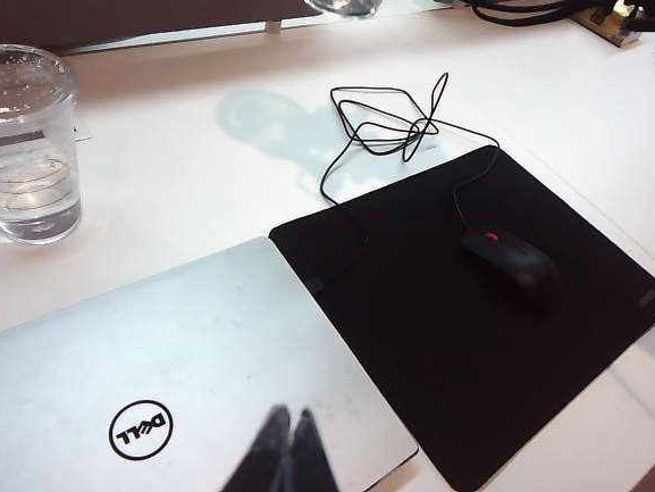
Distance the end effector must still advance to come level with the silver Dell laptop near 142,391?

19.6 centimeters.

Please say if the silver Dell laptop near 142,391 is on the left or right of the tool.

Left.

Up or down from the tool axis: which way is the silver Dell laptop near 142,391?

Down.

